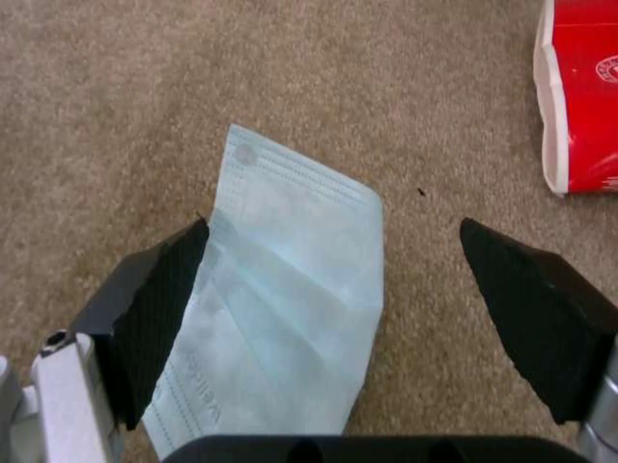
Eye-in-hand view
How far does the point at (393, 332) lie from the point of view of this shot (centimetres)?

15.6cm

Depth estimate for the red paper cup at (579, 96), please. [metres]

0.208m

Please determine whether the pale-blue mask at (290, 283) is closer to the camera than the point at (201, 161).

yes

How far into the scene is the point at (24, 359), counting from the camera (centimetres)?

12.9cm

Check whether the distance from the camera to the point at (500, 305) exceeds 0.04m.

yes

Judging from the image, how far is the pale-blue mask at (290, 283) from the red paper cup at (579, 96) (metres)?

0.220m

